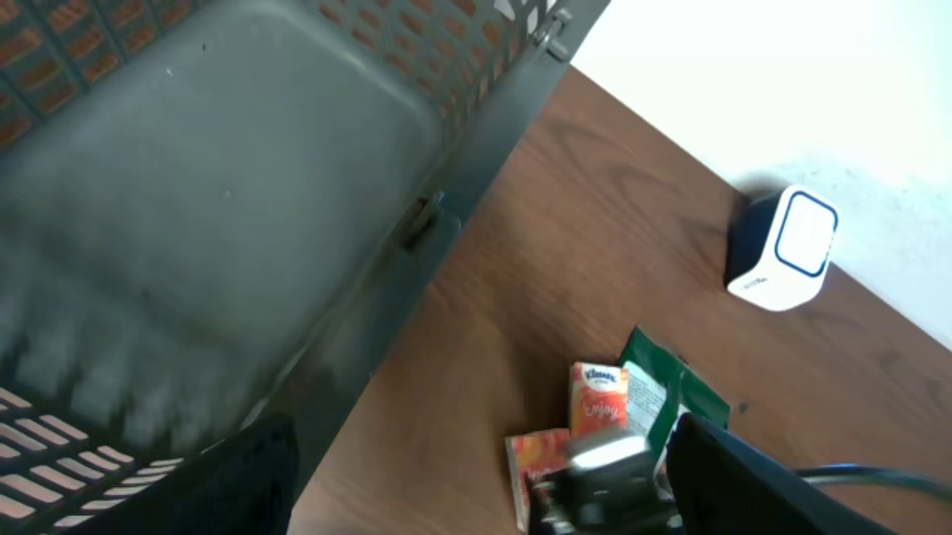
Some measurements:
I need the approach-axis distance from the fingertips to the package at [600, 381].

0.276m.

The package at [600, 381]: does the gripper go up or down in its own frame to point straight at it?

Down.

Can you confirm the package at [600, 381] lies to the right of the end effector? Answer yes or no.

Yes.

